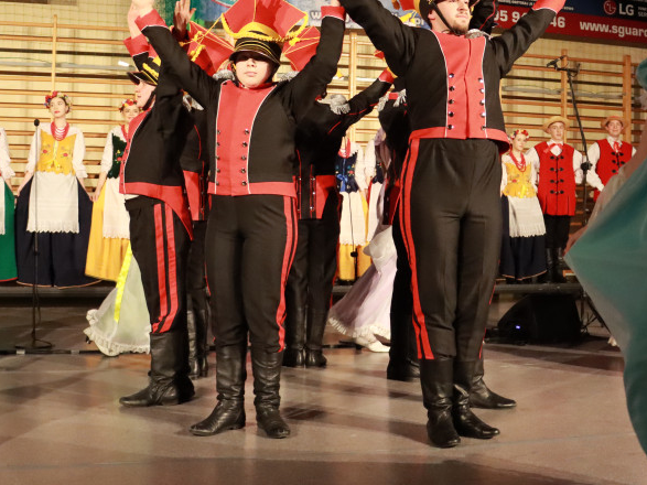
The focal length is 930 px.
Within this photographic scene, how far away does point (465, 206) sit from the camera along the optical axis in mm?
3190

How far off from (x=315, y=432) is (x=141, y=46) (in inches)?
73.2

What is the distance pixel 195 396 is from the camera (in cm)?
420

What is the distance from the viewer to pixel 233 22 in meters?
3.51

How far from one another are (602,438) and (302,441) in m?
1.06

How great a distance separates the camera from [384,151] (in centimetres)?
493

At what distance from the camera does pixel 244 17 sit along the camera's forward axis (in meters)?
3.49

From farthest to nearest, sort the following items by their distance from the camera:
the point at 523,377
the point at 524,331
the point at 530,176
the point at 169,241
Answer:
the point at 530,176, the point at 524,331, the point at 523,377, the point at 169,241

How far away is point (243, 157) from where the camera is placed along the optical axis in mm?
3376

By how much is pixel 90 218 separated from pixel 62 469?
5.71 m

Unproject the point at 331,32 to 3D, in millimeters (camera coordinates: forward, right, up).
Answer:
(3323, 28, 756)

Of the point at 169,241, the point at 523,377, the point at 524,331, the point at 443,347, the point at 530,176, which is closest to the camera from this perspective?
the point at 443,347

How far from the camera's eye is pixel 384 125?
456 cm

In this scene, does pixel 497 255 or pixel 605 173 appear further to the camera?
pixel 605 173

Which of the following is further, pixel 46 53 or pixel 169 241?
pixel 46 53

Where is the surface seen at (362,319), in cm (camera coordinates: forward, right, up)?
(564, 23, -46)

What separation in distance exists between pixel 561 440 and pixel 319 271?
2.23 metres

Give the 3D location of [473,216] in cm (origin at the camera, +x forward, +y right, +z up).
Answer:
(320, 52, 9)

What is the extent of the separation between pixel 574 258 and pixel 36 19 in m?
8.28

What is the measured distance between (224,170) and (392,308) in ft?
5.02

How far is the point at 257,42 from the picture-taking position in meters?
3.42

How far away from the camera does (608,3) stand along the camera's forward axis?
34.8 ft

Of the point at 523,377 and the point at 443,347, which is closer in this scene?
the point at 443,347
